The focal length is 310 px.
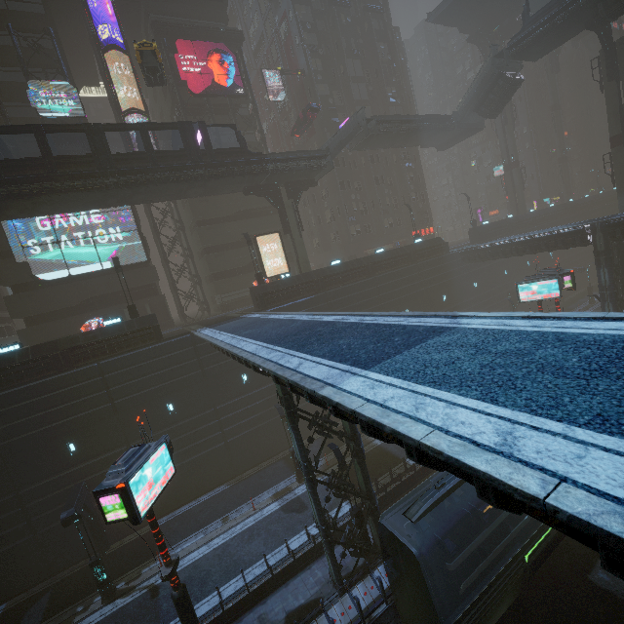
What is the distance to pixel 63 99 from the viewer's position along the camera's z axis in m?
26.9

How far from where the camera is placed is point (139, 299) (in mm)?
32062

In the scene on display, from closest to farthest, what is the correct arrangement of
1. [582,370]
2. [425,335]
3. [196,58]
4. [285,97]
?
[582,370] < [425,335] < [196,58] < [285,97]

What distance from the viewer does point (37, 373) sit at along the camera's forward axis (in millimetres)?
19609

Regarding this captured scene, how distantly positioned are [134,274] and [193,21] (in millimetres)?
28935

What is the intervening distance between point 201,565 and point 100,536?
319 inches

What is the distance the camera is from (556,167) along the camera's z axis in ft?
215

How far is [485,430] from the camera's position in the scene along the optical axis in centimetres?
341

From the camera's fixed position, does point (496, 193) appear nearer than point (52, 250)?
No

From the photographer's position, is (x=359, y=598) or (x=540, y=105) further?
(x=540, y=105)

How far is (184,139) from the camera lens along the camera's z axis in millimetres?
23469

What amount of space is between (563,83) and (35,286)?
355ft

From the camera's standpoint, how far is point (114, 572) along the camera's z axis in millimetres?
18484

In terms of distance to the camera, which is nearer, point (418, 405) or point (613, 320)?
point (418, 405)

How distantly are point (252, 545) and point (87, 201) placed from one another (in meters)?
25.6

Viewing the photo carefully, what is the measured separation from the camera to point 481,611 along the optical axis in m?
10.9

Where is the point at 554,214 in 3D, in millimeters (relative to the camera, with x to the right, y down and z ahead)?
(36790, -14731, 47375)

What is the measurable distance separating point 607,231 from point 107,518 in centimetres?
3635

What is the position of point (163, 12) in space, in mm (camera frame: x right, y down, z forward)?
(-15682, -31621, 32906)

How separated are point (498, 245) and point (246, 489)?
32.9m

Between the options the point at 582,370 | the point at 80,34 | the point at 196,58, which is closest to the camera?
the point at 582,370

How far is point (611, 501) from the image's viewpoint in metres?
2.29

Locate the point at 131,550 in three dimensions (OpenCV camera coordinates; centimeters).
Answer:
(-1155, 1522, 1992)
